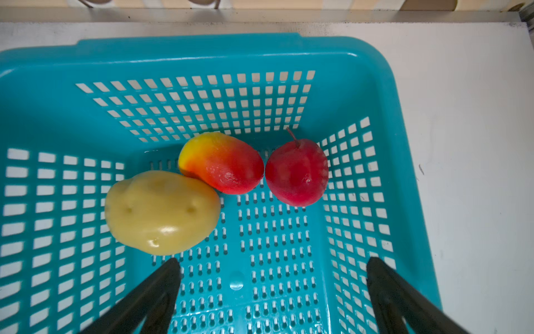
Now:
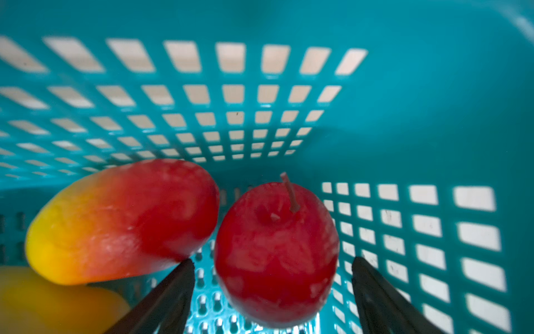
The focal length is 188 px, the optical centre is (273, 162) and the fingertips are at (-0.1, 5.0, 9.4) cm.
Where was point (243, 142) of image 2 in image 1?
[270, 117]
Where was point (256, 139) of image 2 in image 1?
[277, 115]
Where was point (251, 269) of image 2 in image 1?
[283, 174]
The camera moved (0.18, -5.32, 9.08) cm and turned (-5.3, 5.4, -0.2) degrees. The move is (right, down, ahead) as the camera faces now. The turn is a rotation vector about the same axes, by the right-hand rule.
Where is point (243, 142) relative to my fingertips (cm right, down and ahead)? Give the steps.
Same point in image 1: (270, 117)
Lens distortion: small
With the camera's turn undone = (270, 117) rotated by (5.3, -5.4, 0.2) degrees = (252, 98)
Shift in y = 98 − 142 = -44 px
Pixels from centre = 98 − 162 = -64 px
Depth = (focal length × move down − pixels from centre × move ahead) ÷ shift = (188 × (-5.32) − (-64) × 9.08) ÷ (-44) = (-1000.16 − (-581.12)) ÷ (-44) = -419.04 ÷ (-44) = 9.5 cm
Right of the camera = (x − centre x) × depth ÷ focal length = (243 − 273) × 9.5 ÷ 188 = -1.5 cm
Down from the camera = (y − centre y) × depth ÷ focal length = (142 − 162) × 9.5 ÷ 188 = -1.0 cm
Offset = (right, down, depth) − fingertips = (-1.5, -1.0, 9.5) − (-0.1, 5.0, 9.4) = (-1.4, -6.0, 0.1) cm
If I closed now, would that point be between the fingertips? no
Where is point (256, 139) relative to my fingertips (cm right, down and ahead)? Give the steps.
Same point in image 1: (277, 115)
Lens distortion: small, but non-square pixels can throw off triangulation
Depth by eye ≈ 9.3 cm
Right of the camera = (x − centre x) × depth ÷ focal length = (256 − 273) × 9.3 ÷ 188 = -0.8 cm
Down from the camera = (y − centre y) × depth ÷ focal length = (139 − 162) × 9.3 ÷ 188 = -1.1 cm
Offset = (right, down, depth) − fingertips = (-0.8, -1.1, 9.3) − (-0.1, 5.0, 9.4) = (-0.7, -6.1, -0.1) cm
If I closed now, would that point be between the fingertips? no
